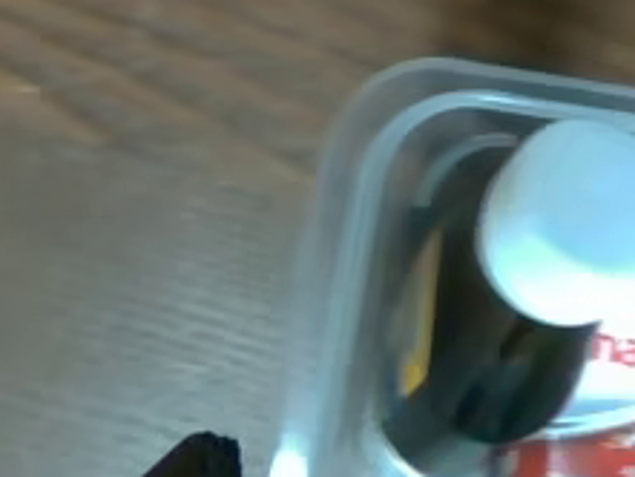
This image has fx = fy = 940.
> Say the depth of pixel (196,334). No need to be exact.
266 mm.
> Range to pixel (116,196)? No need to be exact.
261 mm.
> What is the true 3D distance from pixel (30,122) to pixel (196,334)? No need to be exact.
73 mm.
